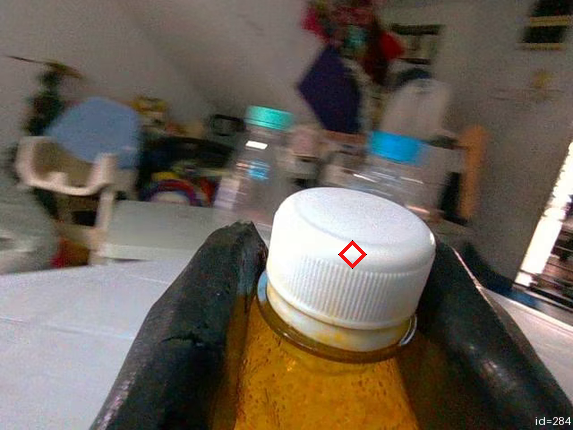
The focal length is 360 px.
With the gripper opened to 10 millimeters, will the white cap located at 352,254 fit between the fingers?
no
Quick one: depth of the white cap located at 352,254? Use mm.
58 millimeters
